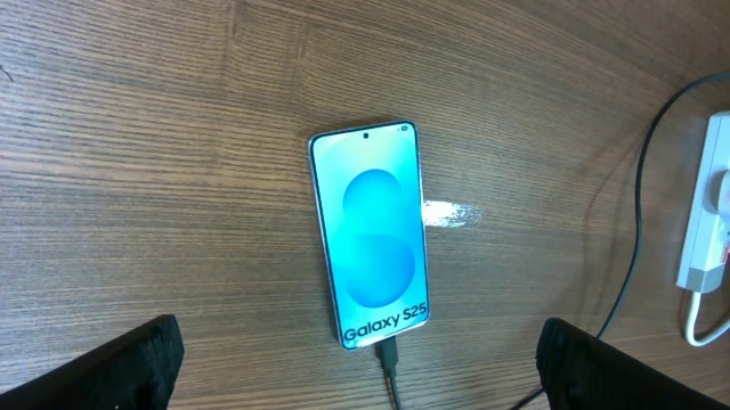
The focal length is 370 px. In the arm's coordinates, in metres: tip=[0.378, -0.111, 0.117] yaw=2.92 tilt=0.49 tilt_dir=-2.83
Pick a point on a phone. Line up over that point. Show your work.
Phone: pixel (363, 158)
Spot straight below the gripper: (267, 219)
Error right in the picture ≈ 0.056 m
Error up in the picture ≈ 0.033 m
Picture right, in the arm's axes = (cos(yaw), sin(yaw)) = (cos(2.92), sin(2.92)) = (-0.976, 0.220)
Picture up, in the arm's axes = (-sin(yaw), cos(yaw)) = (-0.220, -0.976)
Move = error right × picture right + error up × picture up = 0.056 × (-0.976, 0.220) + 0.033 × (-0.220, -0.976) = (-0.062, -0.020) m
Target = tip + move = (0.378, -0.111) + (-0.062, -0.020) = (0.316, -0.131) m
Length of the move = √((-0.062)² + (-0.020)²) = 0.065 m
Lined up to begin with (within 0.02 m)? 0.065 ≥ 0.02, so no
